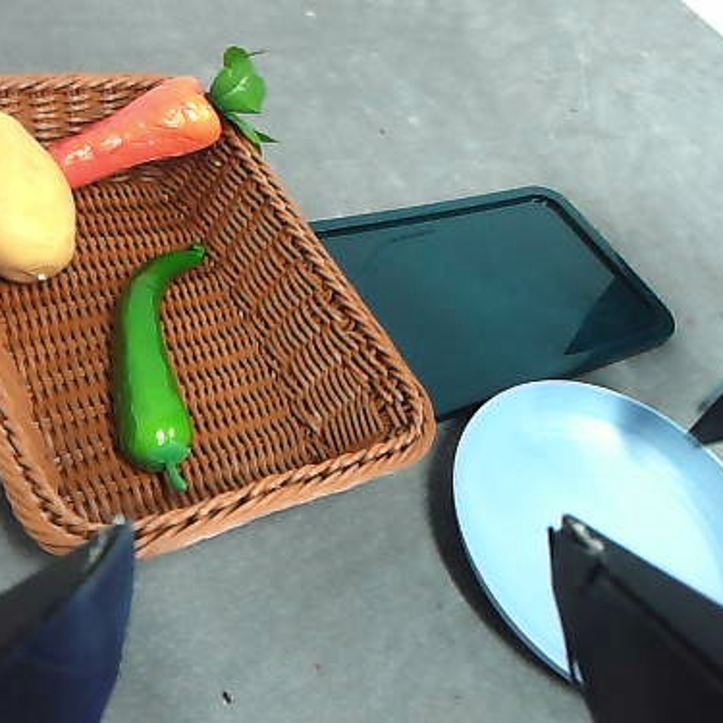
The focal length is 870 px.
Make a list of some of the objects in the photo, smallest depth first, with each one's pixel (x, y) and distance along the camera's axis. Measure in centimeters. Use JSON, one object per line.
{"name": "green chili pepper", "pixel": [155, 427], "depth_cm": 38.8}
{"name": "orange carrot", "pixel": [174, 116], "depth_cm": 48.8}
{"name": "dark green tray", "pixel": [481, 297], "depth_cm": 58.6}

